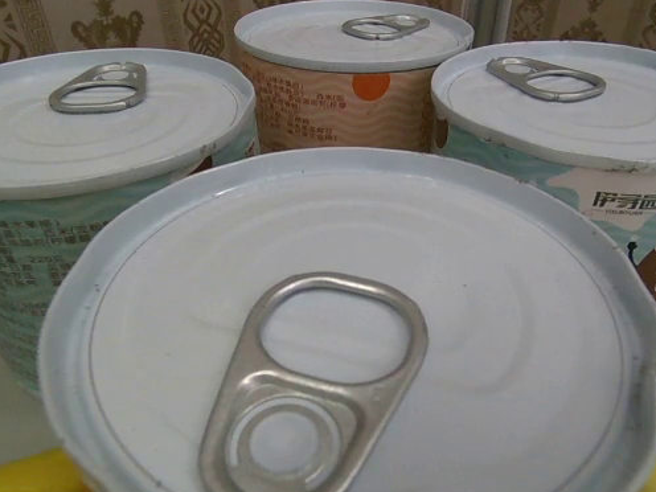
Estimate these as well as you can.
Out of the orange-labelled can at (351, 58) and the spot at pixel (263, 179), closest to the camera is the spot at pixel (263, 179).
The teal can at (73, 144) lies at a distance from the orange-labelled can at (351, 58) of about 0.08 meters.
The distance between the lens and the teal can at (73, 144) is 0.10 meters.
The segment joining the spot at pixel (345, 165) and the spot at pixel (56, 224) has a length of 0.05 meters.
From the viewpoint of this photo, the spot at pixel (533, 197) is 0.08 meters away.
How much farther the spot at pixel (345, 165) is than the spot at pixel (480, 314) from the camera: 0.03 meters.
Measured point to point, the spot at pixel (458, 282) and the spot at pixel (263, 179) are 0.04 meters apart.
